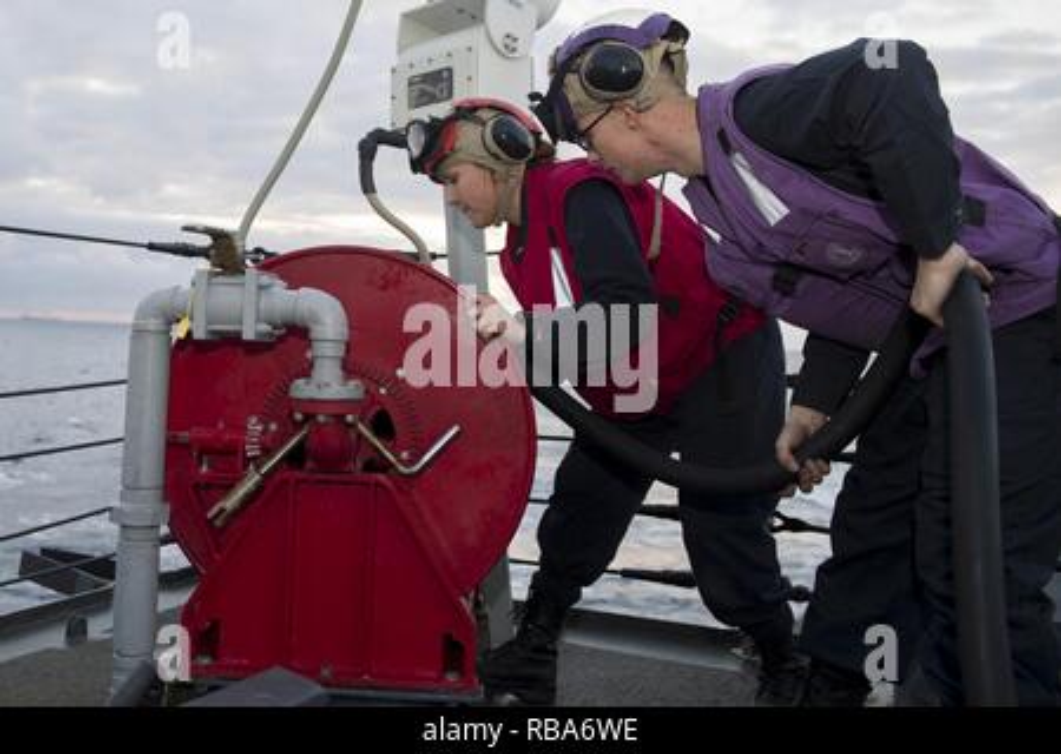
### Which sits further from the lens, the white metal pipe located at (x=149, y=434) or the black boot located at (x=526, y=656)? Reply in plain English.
Looks like the black boot.

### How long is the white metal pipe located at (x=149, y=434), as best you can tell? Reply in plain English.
3.0 feet end to end.

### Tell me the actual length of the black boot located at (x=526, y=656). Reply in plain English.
I'd guess 0.9 feet.

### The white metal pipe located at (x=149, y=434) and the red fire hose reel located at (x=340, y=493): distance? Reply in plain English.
~1.4 feet

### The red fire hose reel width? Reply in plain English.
Approximately 3.2 feet.

